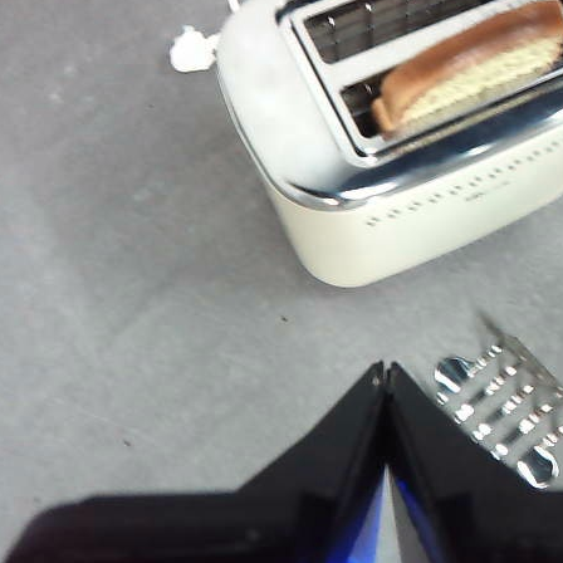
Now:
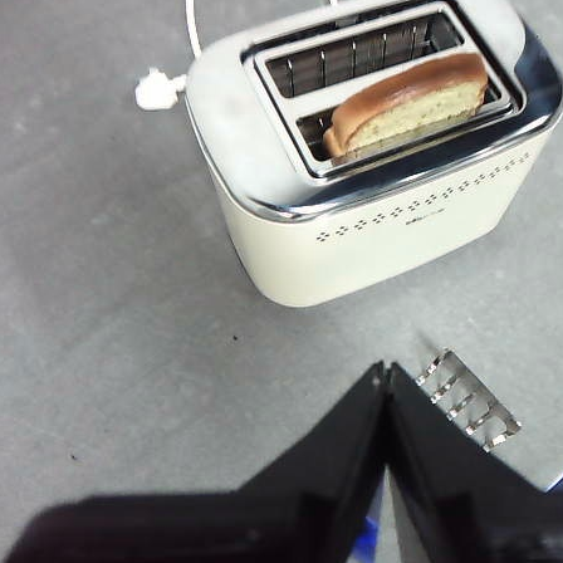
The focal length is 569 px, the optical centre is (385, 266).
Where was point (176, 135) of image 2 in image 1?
[215, 99]
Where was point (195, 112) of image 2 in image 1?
[227, 85]
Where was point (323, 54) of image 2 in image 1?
[369, 6]
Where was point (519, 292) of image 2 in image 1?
out of view
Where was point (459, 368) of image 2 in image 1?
[521, 351]
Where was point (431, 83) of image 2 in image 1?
[499, 42]
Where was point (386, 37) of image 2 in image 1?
out of view
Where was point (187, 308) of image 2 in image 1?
[234, 288]
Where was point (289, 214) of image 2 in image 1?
[334, 200]
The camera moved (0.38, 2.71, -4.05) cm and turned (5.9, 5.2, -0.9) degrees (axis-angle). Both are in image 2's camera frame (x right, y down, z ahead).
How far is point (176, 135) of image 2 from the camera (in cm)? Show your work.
In image 1: (215, 99)
Lens distortion: small
Without the rotation = (215, 99) rotated by (-5.9, -5.2, 0.9) degrees = (164, 154)
Shift in y = 154 − 135 = 19 px
Pixels from centre = 154 − 266 = -112 px
Depth = (focal length × move down − pixels from centre × move ahead) / shift = (569 × 2.71 − (-112) × (-4.05)) / 19 = (1541.99 − 453.6) / 19 = 1088.39 / 19 = 57.3 cm
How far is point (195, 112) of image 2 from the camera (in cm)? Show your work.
In image 1: (227, 85)
Lens distortion: small
Without the rotation = (227, 85) rotated by (-5.9, -5.2, 0.9) degrees = (177, 141)
Shift in y = 141 − 112 = 29 px
Pixels from centre = 141 − 266 = -125 px
Depth = (focal length × move down − pixels from centre × move ahead) / shift = (569 × 2.71 − (-125) × (-4.05)) / 29 = (1541.99 − 506.25) / 29 = 1035.74 / 29 = 35.7 cm
